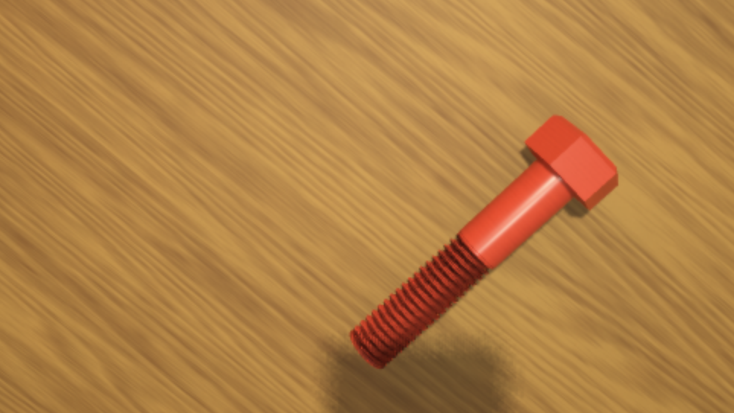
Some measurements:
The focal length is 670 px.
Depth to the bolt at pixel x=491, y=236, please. 24.3 cm
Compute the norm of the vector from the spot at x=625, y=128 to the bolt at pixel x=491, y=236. 7.0 cm
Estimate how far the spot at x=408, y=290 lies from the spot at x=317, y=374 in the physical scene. 6.1 cm
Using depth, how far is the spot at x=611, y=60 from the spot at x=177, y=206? 18.1 cm
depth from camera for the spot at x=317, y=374 28.4 cm
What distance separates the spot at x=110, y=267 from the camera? 27.9 cm
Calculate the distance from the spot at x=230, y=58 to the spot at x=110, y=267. 10.1 cm
